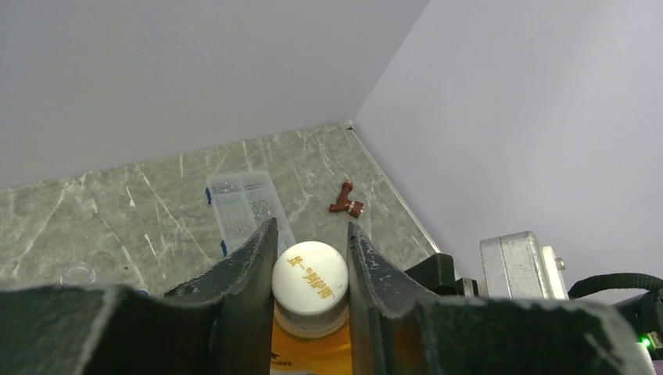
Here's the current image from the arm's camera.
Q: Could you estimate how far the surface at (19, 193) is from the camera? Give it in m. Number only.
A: 0.565
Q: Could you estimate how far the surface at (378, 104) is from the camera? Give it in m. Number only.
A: 0.965
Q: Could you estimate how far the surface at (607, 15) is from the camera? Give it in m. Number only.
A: 0.551
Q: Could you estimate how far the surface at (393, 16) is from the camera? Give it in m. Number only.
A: 0.750
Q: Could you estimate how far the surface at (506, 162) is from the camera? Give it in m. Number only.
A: 0.737
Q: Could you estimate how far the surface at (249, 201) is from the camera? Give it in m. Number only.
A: 0.705
